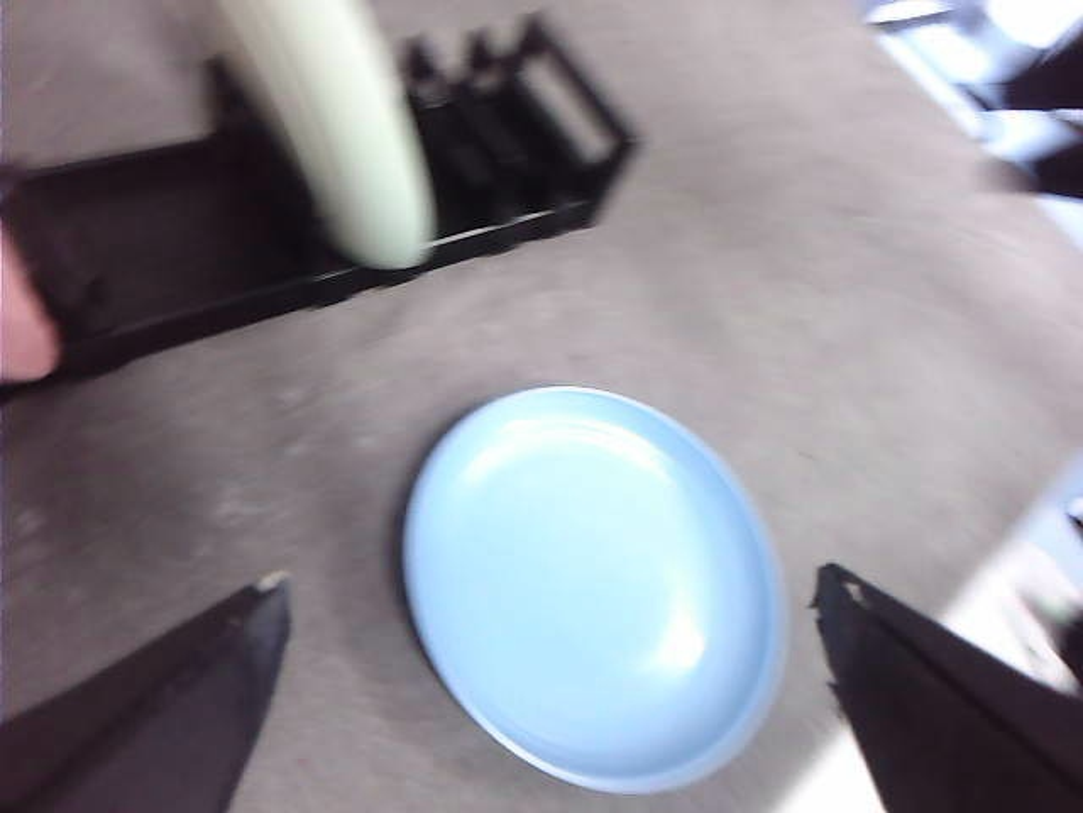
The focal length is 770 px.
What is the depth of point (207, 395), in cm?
38.0
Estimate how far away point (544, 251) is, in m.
0.515
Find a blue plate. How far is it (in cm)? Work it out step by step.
Pixel: (593, 585)
Edges: (483, 406), (705, 775)
Apparent span = √((705 - 483)² + (775 - 406)²) = 431 px
Real span ≈ 20.3 cm
Distance = focal length × real span / apparent span = 770 × 20.3 / 431 = 36.3 cm
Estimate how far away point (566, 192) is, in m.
0.514
